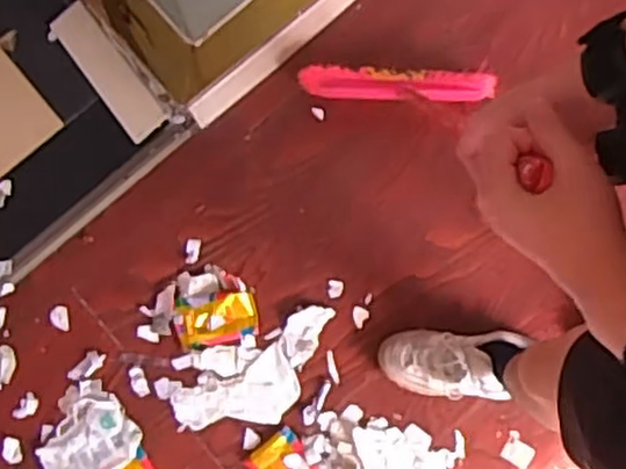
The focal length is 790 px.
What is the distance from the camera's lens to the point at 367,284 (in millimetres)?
1349

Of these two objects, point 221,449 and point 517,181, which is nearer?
point 517,181

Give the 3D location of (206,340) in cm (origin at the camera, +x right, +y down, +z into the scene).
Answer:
(-17.8, 17.7, 130.4)

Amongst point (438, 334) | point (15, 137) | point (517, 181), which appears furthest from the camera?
point (15, 137)

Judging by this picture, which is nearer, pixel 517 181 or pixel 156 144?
pixel 517 181

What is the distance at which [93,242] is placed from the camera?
1.329 m

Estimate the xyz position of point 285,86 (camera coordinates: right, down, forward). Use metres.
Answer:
(-0.049, -0.262, 1.395)

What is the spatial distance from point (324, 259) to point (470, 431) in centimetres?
37.2

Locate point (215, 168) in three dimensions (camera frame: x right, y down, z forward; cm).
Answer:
(-17.0, -11.5, 136.9)

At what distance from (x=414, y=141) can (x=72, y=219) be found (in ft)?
2.005

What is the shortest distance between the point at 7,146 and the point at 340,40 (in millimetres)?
628

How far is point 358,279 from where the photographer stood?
1350 mm

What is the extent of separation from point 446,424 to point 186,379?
1.428 ft

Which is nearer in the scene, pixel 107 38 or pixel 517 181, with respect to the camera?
pixel 517 181

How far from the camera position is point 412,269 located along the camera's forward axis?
1.355 m

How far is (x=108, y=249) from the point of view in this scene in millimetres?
1329

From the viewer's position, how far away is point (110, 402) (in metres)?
1.288

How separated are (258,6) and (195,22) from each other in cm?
12.3

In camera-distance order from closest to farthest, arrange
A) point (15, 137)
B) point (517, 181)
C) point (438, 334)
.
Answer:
1. point (517, 181)
2. point (438, 334)
3. point (15, 137)

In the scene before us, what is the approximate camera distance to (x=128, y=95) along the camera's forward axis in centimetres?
138.5

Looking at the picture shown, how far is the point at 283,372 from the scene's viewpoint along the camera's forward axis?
1305mm

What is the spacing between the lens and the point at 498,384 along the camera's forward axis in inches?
47.84

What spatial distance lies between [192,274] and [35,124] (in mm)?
403
